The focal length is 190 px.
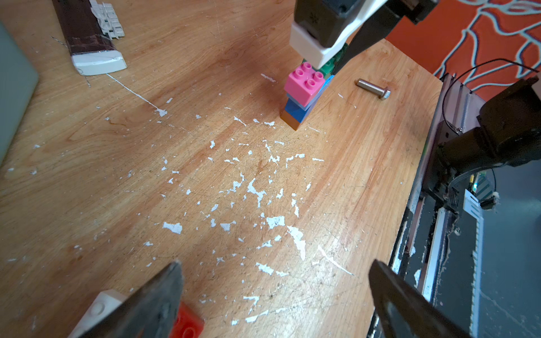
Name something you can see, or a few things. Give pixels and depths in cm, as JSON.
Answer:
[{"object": "pink brick", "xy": [304, 83], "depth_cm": 20.8}, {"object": "red brick", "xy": [187, 324], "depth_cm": 15.5}, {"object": "white brick", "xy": [99, 307], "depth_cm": 14.6}, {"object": "brown brick", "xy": [289, 119], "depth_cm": 28.5}]

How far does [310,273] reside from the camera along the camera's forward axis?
0.21m

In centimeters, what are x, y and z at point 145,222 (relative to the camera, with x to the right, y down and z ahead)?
(-13.1, 5.7, 19.4)

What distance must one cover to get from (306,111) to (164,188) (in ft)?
0.65

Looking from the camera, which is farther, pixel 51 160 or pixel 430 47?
pixel 430 47

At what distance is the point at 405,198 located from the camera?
11.67 inches

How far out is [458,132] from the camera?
39.9 centimetres

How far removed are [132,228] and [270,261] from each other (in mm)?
145

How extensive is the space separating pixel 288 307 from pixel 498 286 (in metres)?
0.32

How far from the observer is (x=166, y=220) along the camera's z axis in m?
0.20

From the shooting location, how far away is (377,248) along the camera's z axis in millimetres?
249

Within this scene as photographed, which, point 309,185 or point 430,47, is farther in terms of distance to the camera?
point 430,47

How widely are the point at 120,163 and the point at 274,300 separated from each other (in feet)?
0.71

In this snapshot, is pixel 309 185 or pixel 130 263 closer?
pixel 130 263

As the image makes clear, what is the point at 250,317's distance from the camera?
0.18 m

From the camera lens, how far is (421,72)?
0.48 metres

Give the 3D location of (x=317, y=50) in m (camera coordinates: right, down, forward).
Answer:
(0.030, -0.073, 0.131)

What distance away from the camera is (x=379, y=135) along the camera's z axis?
13.43 inches
